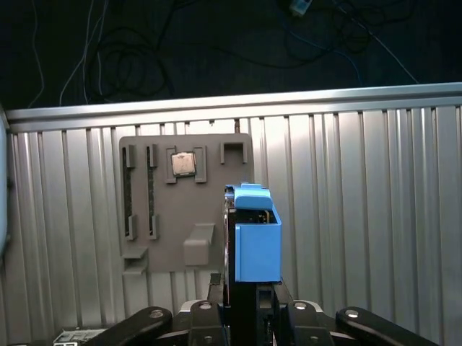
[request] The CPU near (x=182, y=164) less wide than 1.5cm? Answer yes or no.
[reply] no
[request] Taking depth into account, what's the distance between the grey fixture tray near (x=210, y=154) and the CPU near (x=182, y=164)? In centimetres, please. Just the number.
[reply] 4.7
